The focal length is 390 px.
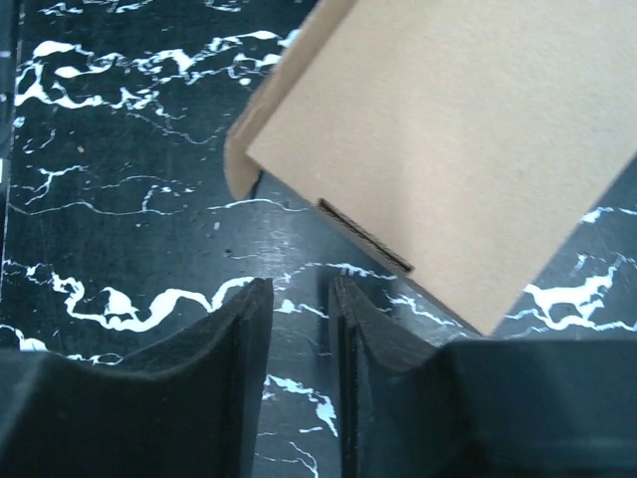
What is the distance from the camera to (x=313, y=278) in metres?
0.20

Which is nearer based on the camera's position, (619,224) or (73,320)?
(619,224)

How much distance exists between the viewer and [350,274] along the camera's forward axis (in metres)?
0.20

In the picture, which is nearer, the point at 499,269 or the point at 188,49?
the point at 499,269

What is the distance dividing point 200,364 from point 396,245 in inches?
4.42

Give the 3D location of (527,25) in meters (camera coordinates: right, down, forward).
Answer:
(0.085, -0.089, 0.159)

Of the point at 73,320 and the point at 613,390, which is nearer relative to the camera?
the point at 613,390

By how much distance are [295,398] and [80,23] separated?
24.8cm

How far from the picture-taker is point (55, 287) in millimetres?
225

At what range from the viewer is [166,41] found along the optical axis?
0.22 m

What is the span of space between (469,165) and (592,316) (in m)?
0.10

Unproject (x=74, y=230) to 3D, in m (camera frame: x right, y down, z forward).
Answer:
(-0.142, -0.007, 0.224)

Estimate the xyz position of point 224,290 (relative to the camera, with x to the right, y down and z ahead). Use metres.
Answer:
(-0.051, 0.025, 0.209)

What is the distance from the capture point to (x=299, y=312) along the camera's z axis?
0.20 meters

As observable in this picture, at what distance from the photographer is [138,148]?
0.22 metres

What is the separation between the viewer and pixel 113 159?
8.74 inches

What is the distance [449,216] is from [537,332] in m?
0.08

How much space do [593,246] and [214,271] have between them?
0.615ft

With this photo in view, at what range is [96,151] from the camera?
0.22 m

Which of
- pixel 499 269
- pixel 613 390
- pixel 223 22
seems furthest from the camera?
pixel 223 22

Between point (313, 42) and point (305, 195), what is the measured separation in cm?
6.9

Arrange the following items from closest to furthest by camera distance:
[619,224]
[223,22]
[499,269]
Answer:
[499,269] < [619,224] < [223,22]

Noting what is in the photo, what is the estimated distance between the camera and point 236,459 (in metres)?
0.09
